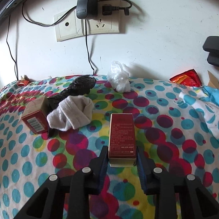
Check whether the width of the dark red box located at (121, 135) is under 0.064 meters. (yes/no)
yes
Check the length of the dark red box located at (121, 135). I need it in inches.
about 2.4 inches
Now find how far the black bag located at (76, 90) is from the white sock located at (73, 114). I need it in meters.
about 0.060 meters
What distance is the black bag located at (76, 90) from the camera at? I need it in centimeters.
about 17.7 centimeters
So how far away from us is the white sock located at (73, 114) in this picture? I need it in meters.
about 0.137 meters
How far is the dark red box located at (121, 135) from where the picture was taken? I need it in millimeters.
about 113 millimeters
